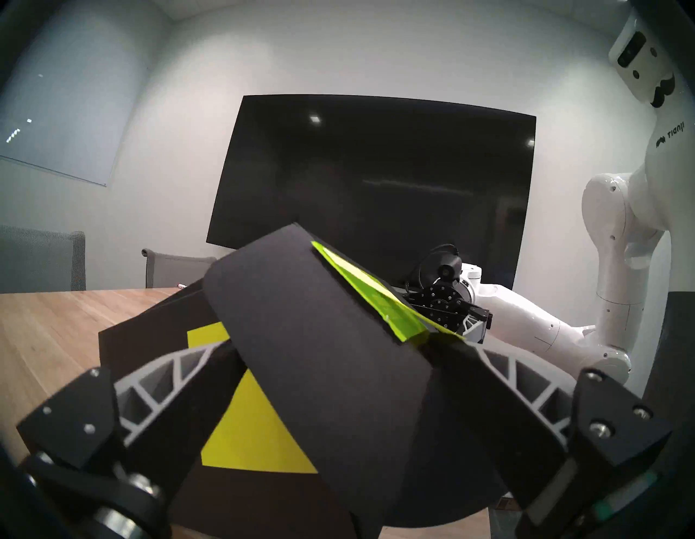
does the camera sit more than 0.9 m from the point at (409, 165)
yes
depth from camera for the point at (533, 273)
1.17 m
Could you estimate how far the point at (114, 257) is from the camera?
1.91 m
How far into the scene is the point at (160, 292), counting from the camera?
0.94 m
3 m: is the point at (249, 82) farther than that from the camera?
no
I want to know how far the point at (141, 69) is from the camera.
1.92 m
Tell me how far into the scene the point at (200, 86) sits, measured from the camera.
1.78 m
